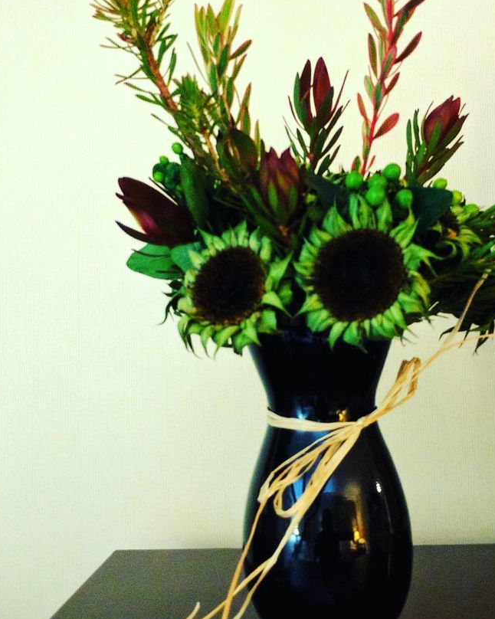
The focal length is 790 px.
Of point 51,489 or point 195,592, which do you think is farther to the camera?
point 51,489

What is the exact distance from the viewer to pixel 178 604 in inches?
30.1

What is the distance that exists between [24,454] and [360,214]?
65 centimetres

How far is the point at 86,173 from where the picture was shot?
99 centimetres

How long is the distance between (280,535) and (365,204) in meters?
0.27

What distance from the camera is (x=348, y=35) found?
950 mm

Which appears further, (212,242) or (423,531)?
(423,531)

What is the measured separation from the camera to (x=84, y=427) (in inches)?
39.7

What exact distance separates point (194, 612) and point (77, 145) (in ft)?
1.93

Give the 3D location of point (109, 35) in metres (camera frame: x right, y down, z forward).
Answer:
(-0.18, -0.35, 0.98)

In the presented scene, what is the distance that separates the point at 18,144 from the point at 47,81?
0.09 metres

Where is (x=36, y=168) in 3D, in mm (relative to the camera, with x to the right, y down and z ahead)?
(-268, -179, 991)

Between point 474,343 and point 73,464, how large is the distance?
0.52 m

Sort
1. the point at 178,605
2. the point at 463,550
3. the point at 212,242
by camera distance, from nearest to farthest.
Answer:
the point at 212,242 < the point at 178,605 < the point at 463,550

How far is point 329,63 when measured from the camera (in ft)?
3.13

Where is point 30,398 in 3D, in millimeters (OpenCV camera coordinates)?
(-277, 113, 1012)

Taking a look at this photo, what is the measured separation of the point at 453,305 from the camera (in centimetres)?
63

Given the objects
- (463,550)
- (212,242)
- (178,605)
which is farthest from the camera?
(463,550)

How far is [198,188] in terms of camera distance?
586 mm

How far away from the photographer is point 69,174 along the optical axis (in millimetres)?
988

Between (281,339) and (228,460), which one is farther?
(228,460)

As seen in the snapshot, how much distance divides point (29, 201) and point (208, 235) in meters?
0.50

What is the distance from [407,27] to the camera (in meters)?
0.95
